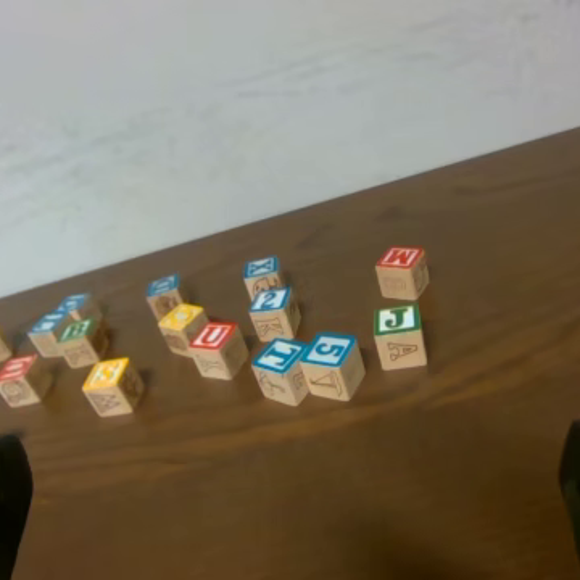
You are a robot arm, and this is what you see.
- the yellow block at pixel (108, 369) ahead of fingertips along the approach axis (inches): 10.2
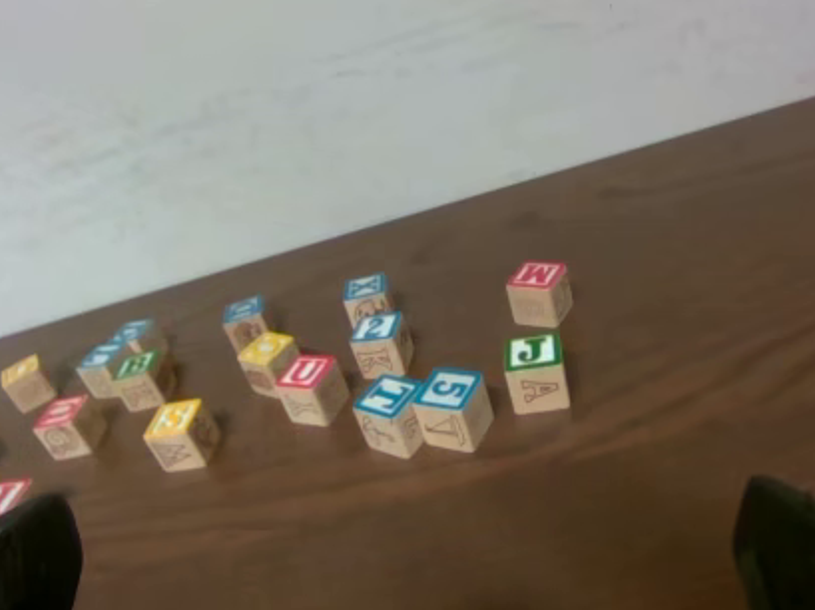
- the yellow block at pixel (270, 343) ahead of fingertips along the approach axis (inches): 12.2
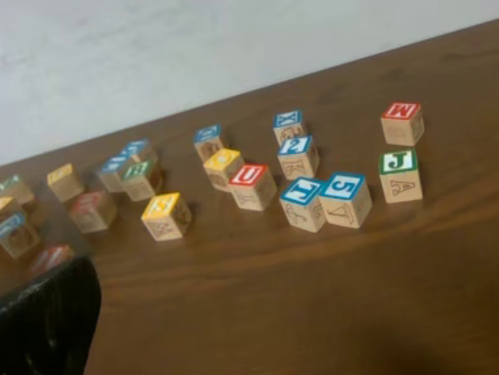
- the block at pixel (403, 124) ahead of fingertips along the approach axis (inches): 11.7
